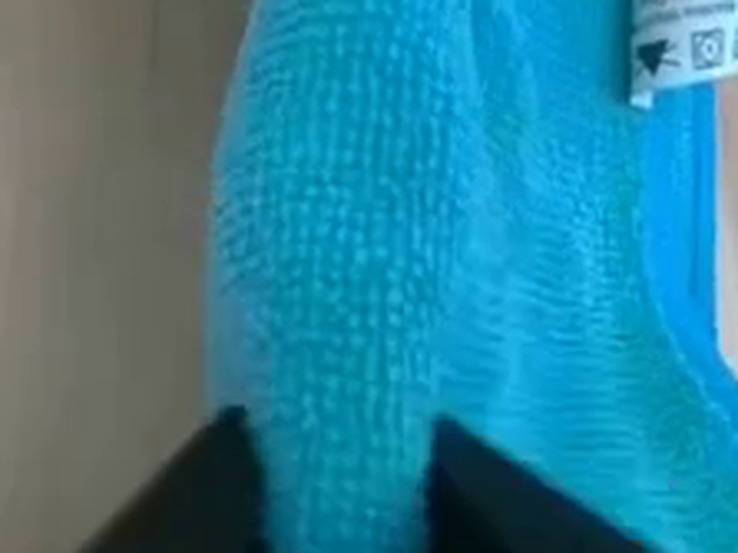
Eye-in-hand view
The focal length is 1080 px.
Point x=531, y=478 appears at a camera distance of 0.09 meters.
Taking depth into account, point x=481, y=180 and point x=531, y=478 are 0.04 meters apart.
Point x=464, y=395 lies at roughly 0.12 meters from the camera.
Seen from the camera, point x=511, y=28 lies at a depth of 0.15 meters.
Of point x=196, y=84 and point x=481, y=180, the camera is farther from point x=196, y=84.
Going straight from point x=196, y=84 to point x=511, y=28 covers 0.04 meters.
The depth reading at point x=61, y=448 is 0.12 meters.
